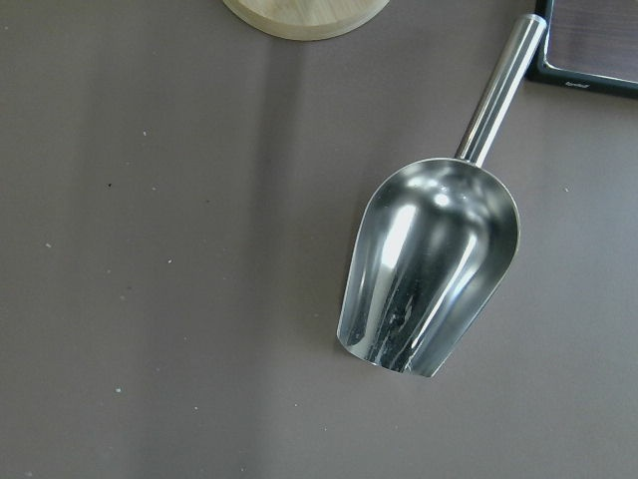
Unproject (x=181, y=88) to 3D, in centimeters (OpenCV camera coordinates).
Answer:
(-9.9, -10.7, 32.9)

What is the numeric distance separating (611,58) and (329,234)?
23.7cm

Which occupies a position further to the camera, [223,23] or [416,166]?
[223,23]

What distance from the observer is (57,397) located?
1.058 feet

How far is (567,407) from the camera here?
0.33m

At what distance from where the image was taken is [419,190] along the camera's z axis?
11.63 inches

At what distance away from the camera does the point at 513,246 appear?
11.35 inches

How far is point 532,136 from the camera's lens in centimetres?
33.2

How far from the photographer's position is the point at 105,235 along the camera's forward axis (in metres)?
0.33

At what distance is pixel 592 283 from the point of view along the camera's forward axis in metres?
0.33

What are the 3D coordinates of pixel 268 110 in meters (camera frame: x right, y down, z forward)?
(-0.037, -0.091, 0.330)

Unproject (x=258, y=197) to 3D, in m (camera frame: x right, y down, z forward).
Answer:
(-0.044, -0.029, 0.328)

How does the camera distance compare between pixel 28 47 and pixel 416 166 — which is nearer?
pixel 416 166

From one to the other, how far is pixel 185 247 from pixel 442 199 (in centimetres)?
17.9

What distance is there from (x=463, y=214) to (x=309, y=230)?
0.344ft

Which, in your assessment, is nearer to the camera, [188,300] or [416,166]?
[416,166]

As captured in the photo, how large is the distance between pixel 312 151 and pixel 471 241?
0.413 feet

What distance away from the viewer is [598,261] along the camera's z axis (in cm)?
33.1

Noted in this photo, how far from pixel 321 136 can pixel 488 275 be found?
5.86 inches

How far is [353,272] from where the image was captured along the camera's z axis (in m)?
0.30

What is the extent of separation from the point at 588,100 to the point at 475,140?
4.69 inches
